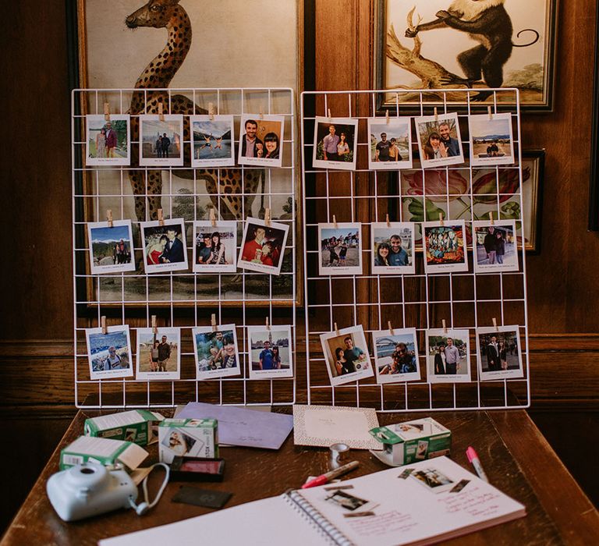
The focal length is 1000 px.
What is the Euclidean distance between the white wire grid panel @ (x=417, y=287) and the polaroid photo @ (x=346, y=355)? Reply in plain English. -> It comes to 22 centimeters.
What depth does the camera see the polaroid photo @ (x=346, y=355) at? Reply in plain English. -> Somewhere near 176 centimeters.
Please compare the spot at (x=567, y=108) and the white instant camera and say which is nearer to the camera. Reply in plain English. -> the white instant camera
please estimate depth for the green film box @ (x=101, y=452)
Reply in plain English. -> Around 148 centimeters.
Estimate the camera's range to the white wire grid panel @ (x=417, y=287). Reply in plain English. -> About 188 centimeters.
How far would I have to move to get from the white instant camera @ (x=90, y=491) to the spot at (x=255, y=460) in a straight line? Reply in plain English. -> approx 28 centimeters
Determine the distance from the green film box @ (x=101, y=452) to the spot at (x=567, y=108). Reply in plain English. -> The distance is about 104 centimeters.
